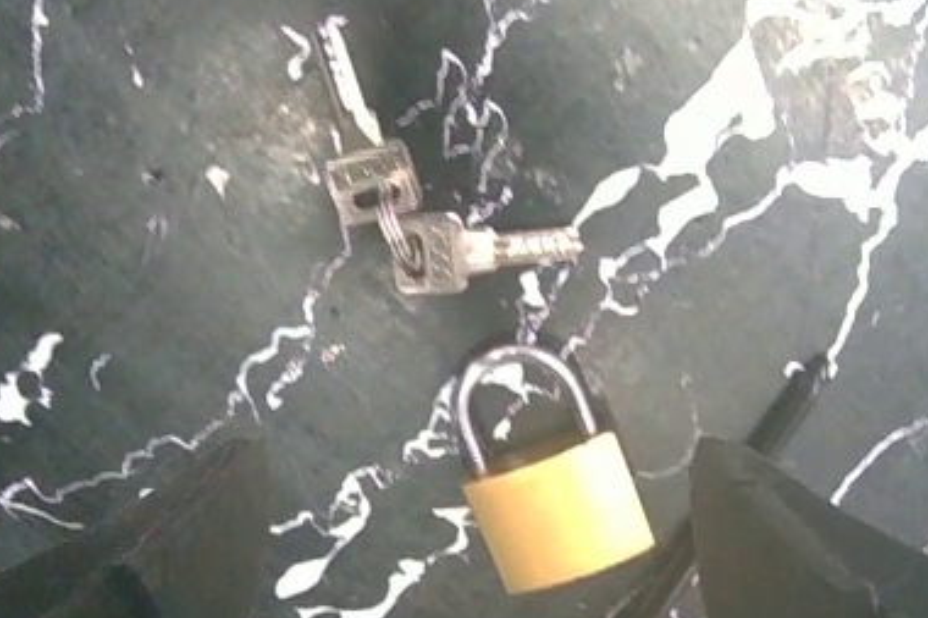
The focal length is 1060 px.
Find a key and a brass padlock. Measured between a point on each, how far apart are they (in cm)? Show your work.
Key: at (453, 252), depth ≈ 22.6 cm
Brass padlock: at (555, 506), depth ≈ 23.7 cm
Offset across the image ≈ 6.0 cm
Depth offset = 23.7 - 22.6 = 1.1 cm
Total distance = sqrt(offset across the image^2 + depth offset^2) = sqrt(6.0^2 + 1.1^2) = 6.1 cm
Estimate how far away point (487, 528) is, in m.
0.24
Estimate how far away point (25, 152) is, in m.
0.22
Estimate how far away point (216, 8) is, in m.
0.21
